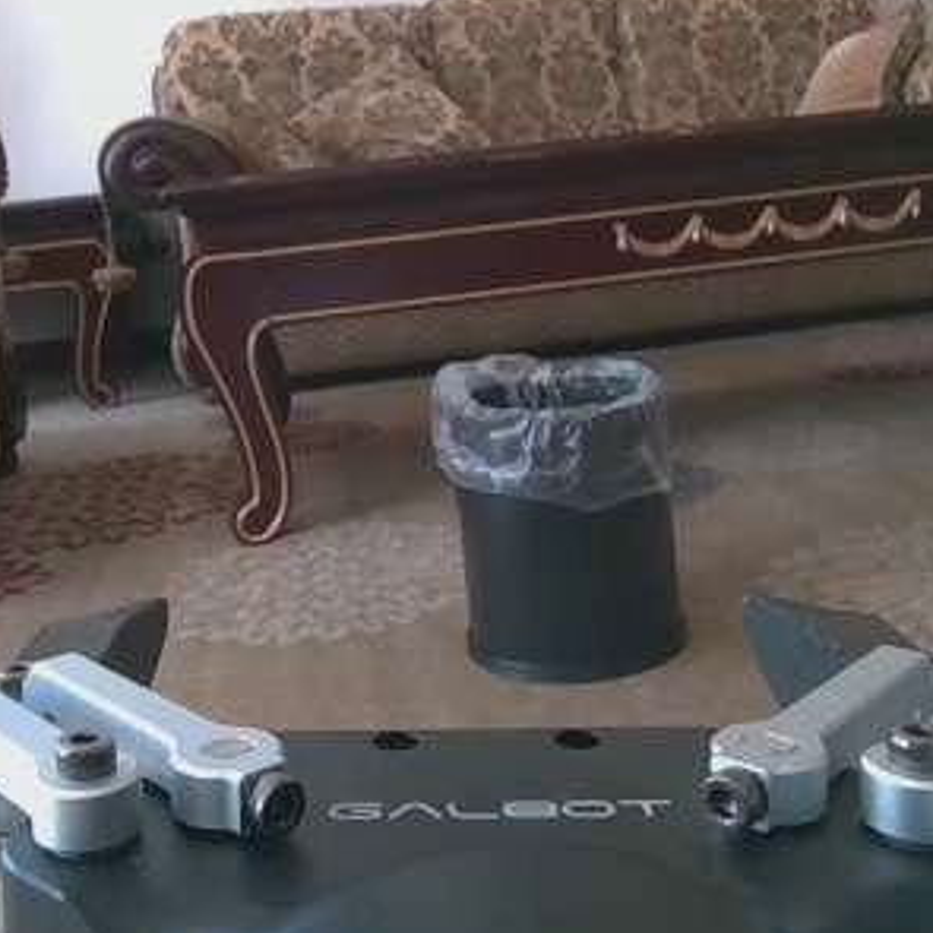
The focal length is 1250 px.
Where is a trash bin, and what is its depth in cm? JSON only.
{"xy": [555, 447], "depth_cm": 115.8}
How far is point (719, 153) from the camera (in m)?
1.719
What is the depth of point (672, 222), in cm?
177.6
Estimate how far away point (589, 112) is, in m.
3.471
